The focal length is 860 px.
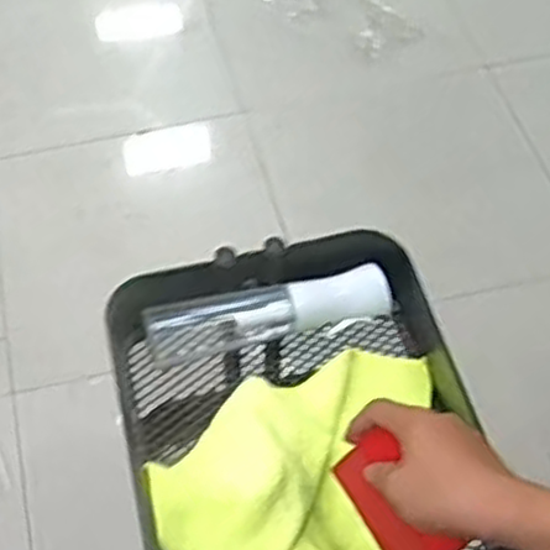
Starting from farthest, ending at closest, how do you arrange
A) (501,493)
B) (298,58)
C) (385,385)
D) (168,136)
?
(298,58), (168,136), (385,385), (501,493)

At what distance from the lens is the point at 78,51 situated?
7.171ft

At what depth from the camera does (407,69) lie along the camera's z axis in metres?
1.927

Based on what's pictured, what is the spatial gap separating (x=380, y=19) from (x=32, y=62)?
0.878 meters

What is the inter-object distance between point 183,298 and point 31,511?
0.780 meters

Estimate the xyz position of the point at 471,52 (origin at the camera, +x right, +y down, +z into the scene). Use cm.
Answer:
(49.2, -55.8, 221.9)

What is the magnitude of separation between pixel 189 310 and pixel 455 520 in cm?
39.3

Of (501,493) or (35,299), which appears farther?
(35,299)

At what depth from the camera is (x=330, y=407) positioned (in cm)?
82.4

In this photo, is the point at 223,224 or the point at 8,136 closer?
the point at 223,224

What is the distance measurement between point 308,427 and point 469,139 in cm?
124.4

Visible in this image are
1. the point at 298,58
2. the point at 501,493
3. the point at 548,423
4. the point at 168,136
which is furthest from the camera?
the point at 298,58

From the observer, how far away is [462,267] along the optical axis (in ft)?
6.117

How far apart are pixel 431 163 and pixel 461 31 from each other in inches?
19.84

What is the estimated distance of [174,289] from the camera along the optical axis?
0.855 m

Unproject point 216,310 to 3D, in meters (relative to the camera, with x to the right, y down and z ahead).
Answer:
(-0.058, 0.036, 0.858)

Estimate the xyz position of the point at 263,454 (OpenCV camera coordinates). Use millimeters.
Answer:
(-10, 155, 737)

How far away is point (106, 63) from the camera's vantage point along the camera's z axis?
2192 millimetres

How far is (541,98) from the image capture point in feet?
6.980

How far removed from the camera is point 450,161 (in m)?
1.893

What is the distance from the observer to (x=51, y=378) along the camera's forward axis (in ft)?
5.296

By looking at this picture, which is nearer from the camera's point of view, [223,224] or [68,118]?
[223,224]

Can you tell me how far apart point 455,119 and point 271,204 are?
0.441 meters
